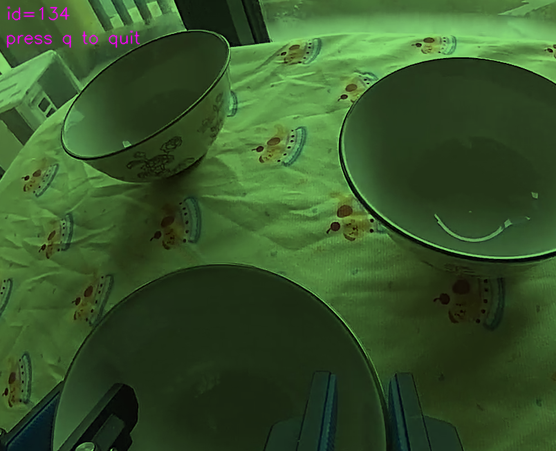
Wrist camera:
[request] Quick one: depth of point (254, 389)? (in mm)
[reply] Point (254, 389) is at a depth of 155 millimetres.
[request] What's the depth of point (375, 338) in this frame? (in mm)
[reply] Looking through the camera, point (375, 338) is about 201 millimetres away.
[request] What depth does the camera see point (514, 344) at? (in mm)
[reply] Point (514, 344) lies at roughly 179 millimetres from the camera.
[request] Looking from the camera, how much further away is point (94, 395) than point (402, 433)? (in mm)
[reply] Relative to point (402, 433), point (94, 395) is further back by 64 millimetres.
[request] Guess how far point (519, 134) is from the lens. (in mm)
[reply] From the viewpoint of this photo, point (519, 134) is 196 millimetres away.
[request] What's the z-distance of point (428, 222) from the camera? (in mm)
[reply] Point (428, 222) sits 198 millimetres from the camera.
